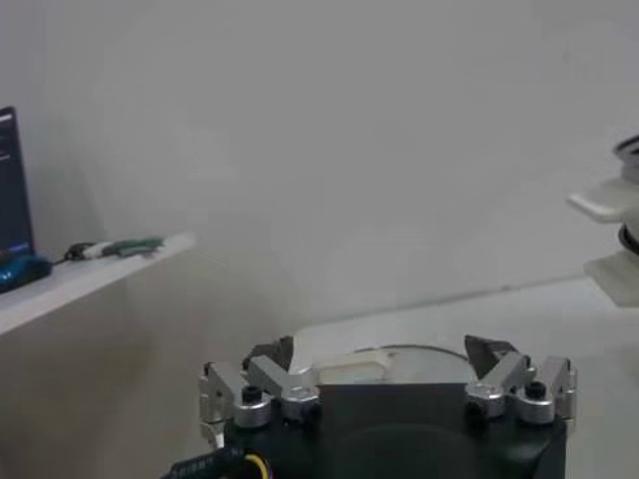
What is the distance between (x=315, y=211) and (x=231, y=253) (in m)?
0.168

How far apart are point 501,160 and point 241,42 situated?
1.412ft

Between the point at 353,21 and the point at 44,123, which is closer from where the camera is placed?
the point at 353,21

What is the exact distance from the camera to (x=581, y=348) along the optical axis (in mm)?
446

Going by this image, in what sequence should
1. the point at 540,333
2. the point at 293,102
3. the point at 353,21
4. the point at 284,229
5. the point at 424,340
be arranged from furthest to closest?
the point at 284,229 → the point at 293,102 → the point at 353,21 → the point at 424,340 → the point at 540,333

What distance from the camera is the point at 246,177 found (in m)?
0.709

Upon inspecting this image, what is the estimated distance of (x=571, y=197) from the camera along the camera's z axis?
313 mm

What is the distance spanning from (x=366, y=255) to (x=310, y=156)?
0.180 meters

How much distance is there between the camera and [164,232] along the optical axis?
767 millimetres

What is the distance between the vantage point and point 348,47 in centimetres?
62.6

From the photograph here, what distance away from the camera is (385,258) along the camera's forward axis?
684mm

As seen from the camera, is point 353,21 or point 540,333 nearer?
point 540,333

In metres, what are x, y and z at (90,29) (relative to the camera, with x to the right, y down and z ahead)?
(-0.363, -0.334, 0.713)

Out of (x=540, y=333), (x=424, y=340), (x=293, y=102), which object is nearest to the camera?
(x=540, y=333)

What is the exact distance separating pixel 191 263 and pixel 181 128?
22.8 cm

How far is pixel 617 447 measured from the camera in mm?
307

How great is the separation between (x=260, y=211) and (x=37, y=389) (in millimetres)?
625

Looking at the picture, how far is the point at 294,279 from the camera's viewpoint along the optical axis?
72.9 cm

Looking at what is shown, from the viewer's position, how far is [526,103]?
58.4 cm

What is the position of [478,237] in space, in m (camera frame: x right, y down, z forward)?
(0.246, -0.003, 0.642)

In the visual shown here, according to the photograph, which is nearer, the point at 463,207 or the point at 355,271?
the point at 463,207

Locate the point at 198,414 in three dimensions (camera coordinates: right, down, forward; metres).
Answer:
(-0.231, 0.336, 0.839)

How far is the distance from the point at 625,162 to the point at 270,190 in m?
0.515
